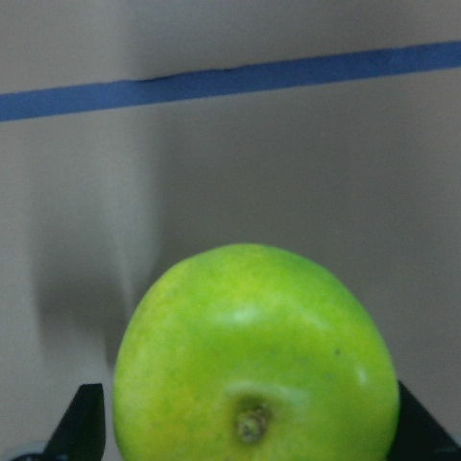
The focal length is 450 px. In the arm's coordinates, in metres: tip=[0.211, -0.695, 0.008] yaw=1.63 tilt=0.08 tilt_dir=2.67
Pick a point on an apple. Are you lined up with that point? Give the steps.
Apple: at (254, 361)
Spot straight below the gripper: (236, 392)
Gap right in the image ~ 0.001 m
Gap up in the image ~ 0.024 m
Image right, in the arm's axes = (cos(yaw), sin(yaw)) = (cos(1.63), sin(1.63)) = (-0.059, 0.998)
Image up, in the arm's axes = (-sin(yaw), cos(yaw)) = (-0.998, -0.059)
Move = gap right * image right + gap up * image up = 0.001 * (-0.059, 0.998) + 0.024 * (-0.998, -0.059) = (-0.024, 0.000) m
New position = tip + move = (0.211, -0.695) + (-0.024, 0.000) = (0.187, -0.695) m
Length of the move = sqrt((-0.024)**2 + 0.000**2) = 0.024 m
Lined up (within 0.02 m)? 0.024 >= 0.02, so no
